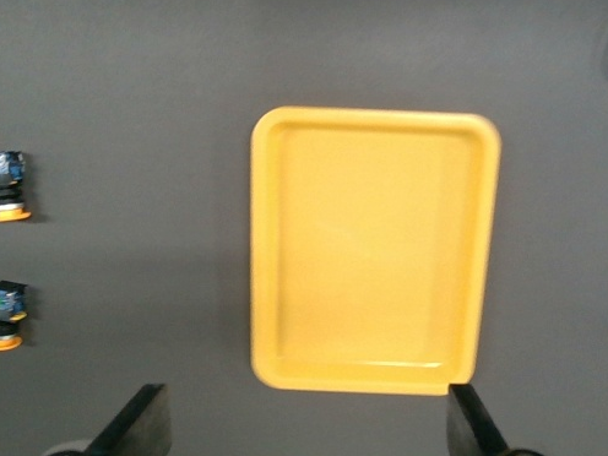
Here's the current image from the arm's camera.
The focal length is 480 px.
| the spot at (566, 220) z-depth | 53.6 cm |
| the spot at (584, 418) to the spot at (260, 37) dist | 61.8 cm |
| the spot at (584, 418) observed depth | 59.1 cm |
